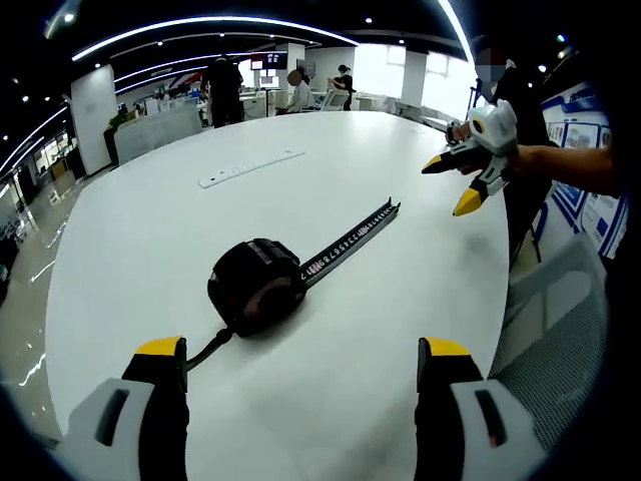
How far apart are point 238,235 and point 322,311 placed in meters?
0.172

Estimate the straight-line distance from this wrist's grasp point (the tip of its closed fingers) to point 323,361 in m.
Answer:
0.091

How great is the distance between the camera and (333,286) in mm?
257

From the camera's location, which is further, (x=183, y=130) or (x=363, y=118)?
(x=363, y=118)

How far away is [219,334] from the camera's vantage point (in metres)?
0.196

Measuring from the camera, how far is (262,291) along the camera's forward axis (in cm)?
17.1

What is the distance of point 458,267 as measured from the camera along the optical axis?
0.290 meters

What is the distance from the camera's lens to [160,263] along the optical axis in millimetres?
260

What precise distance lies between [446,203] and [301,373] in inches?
18.66

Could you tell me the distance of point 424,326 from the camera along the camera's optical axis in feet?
0.720

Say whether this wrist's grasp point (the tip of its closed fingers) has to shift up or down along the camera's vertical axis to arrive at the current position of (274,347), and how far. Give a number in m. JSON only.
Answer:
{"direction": "down", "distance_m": 0.041}

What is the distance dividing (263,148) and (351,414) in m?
0.688

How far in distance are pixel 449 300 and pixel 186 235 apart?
411 mm

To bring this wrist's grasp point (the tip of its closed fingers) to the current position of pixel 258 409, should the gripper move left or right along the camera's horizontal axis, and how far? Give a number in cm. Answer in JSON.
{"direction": "left", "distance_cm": 5.6}

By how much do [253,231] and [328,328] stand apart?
18.6 centimetres

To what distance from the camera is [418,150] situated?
759mm

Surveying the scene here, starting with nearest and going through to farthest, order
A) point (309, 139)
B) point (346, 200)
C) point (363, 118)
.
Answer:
1. point (346, 200)
2. point (309, 139)
3. point (363, 118)

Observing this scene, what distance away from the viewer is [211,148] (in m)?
0.635

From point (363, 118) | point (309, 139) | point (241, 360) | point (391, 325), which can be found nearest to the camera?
point (241, 360)

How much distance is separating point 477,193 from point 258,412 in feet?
1.242

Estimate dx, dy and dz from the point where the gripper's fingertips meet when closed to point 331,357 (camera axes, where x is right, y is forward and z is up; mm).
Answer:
(12, 79, -49)

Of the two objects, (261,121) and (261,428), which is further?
(261,121)

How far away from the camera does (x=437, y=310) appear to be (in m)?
0.235

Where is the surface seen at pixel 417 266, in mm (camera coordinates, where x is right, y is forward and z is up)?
(149, 287, -24)

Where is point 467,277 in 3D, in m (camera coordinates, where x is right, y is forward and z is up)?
(0.241, 0.274, -0.043)

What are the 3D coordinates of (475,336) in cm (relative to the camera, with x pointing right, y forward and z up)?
(20.9, 20.3, -11.3)
